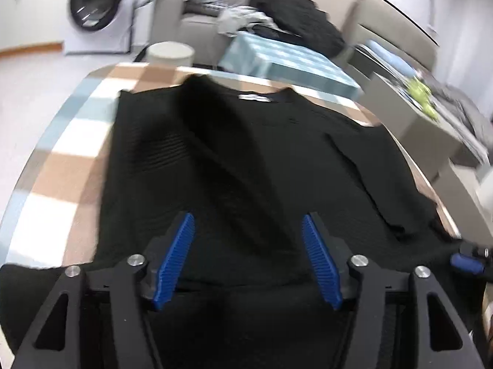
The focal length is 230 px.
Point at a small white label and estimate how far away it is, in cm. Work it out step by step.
Location: (242, 97)
Endpoints: (238, 95), (271, 100)
Size in the image = sqrt((271 - 238)^2 + (100 - 95)^2) = 33 px
Real size: about 7.0 cm
Depth = focal length * real size / size in the image = 230 * 7.0 / 33 = 48.8 cm
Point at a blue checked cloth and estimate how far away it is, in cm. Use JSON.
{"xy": [250, 55], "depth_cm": 115.1}
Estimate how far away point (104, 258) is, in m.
0.150
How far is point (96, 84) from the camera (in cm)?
34.7
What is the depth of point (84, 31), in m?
1.339
